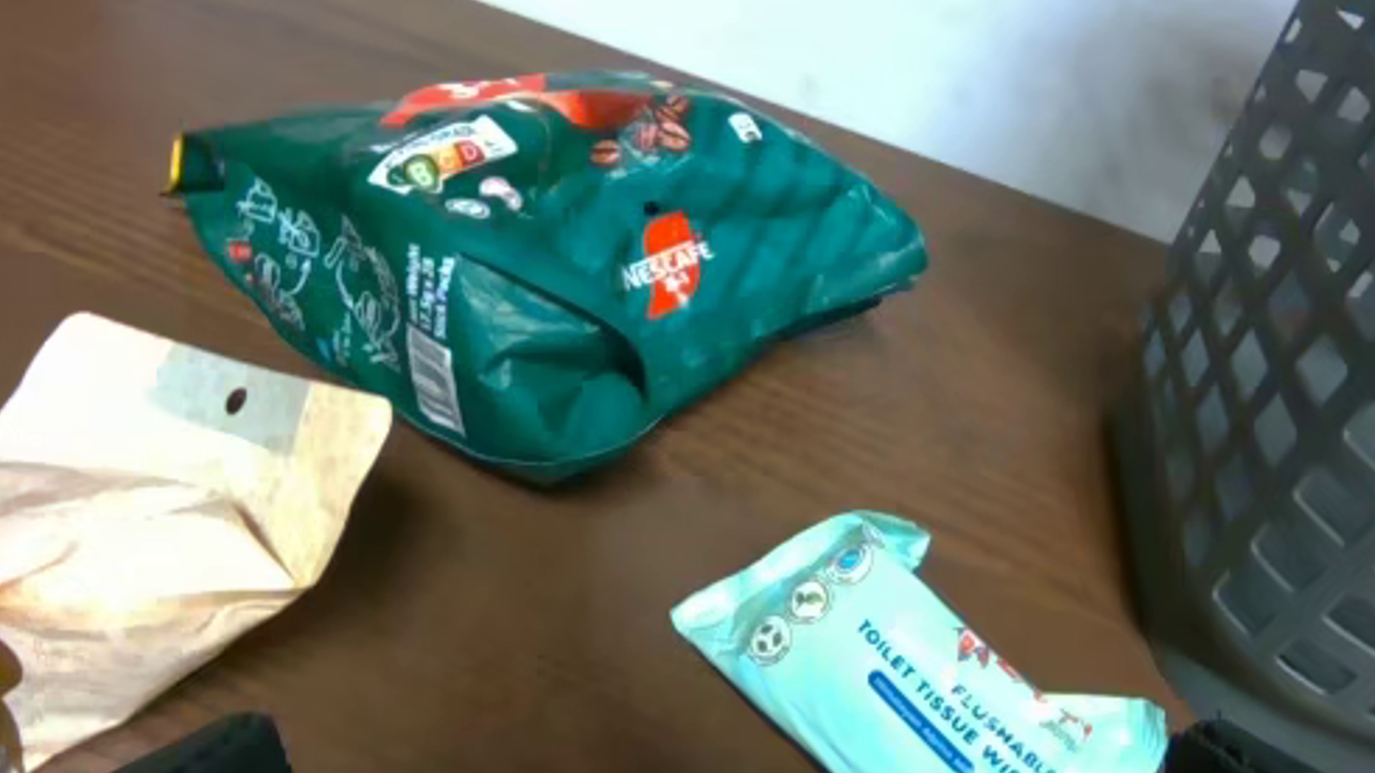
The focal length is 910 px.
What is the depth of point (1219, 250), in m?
0.346
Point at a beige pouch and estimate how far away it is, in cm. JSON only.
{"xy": [49, 569], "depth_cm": 18.9}
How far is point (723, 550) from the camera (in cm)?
30.6
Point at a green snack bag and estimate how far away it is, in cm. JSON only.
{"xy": [533, 245], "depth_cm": 27.6}
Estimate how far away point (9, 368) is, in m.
0.283
